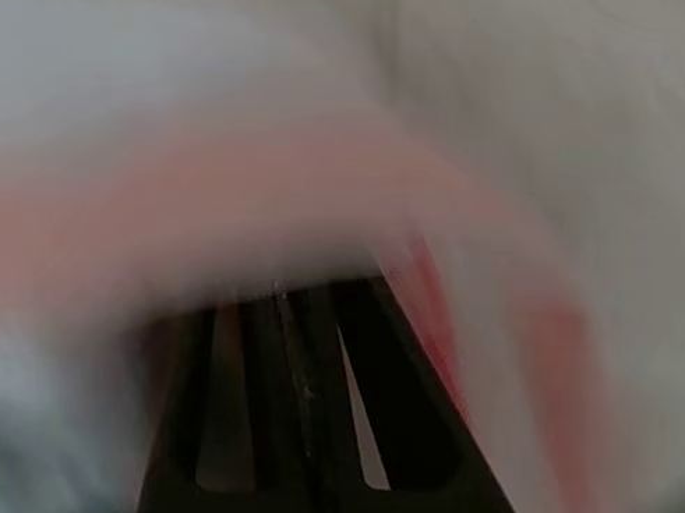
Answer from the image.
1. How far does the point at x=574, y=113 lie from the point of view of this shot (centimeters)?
34.9
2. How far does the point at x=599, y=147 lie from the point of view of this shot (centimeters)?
35.2
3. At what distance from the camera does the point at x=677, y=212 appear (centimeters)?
35.9
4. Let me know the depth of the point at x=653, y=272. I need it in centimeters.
36.8
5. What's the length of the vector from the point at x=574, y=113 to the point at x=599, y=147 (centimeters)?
1.6
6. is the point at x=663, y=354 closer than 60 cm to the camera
Yes.
